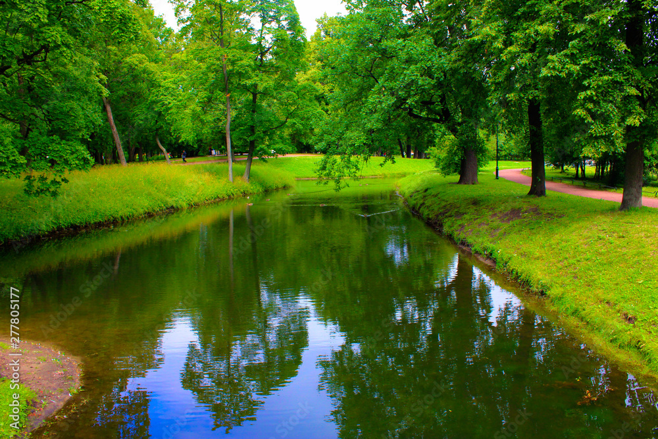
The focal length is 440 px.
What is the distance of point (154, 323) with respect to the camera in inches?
367

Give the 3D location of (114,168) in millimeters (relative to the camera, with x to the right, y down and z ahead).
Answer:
(-13301, -3137, 27312)

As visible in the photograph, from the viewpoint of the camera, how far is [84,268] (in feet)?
45.8

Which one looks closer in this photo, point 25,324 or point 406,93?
point 25,324

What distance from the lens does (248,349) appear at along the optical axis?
8.01 meters

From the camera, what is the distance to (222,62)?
33.0 meters

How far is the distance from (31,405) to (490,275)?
10851mm

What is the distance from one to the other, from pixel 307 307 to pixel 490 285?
4977mm

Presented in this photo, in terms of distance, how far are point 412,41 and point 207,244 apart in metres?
12.0

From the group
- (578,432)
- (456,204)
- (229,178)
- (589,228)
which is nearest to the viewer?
(578,432)

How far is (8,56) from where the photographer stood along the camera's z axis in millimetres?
14555

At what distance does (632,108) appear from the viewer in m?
10.4

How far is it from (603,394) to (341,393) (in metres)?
3.72

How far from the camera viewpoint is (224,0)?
31469 mm

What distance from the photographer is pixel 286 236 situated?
746 inches

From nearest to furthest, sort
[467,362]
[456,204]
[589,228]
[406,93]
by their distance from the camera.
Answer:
[467,362] → [589,228] → [406,93] → [456,204]

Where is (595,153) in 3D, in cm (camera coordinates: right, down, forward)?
(629, -155, 1041)

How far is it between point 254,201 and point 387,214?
1209 centimetres

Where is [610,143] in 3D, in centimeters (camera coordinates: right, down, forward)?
(679, -184, 1062)

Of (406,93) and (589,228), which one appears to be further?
(406,93)

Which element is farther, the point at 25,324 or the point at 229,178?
the point at 229,178

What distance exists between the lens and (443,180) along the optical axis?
101 ft

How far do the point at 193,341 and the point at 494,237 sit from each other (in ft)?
32.8
